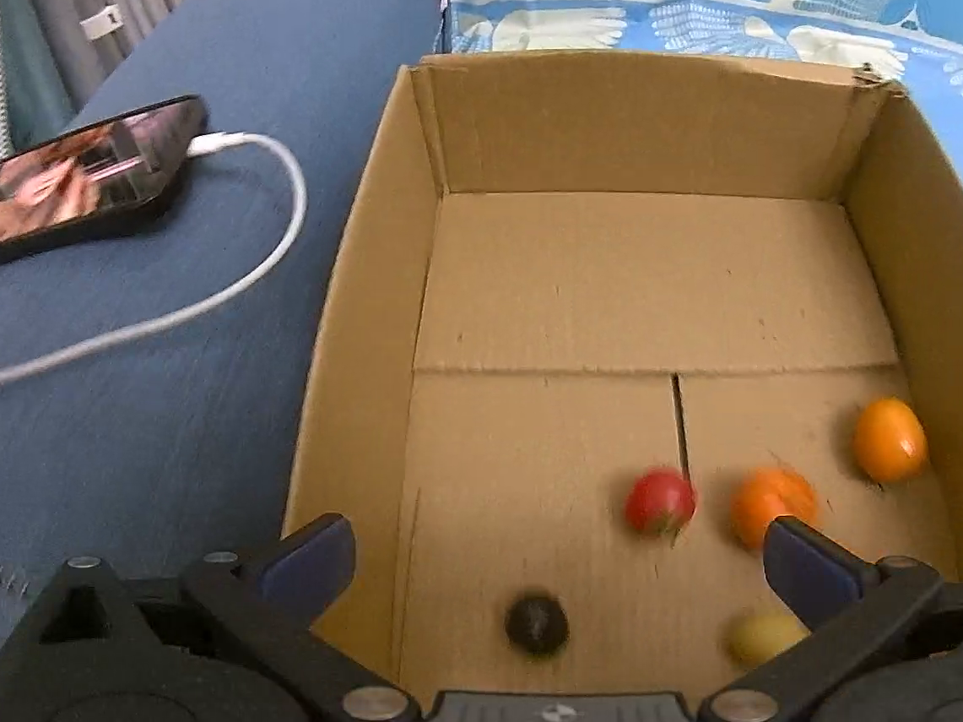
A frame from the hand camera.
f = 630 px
Ignore everything else; how wide is the red fruit? Measure in centimeters. No need to be exact. Number only.
3
Which is closer to where the photo was taken from, the red fruit or the cardboard box?
red fruit
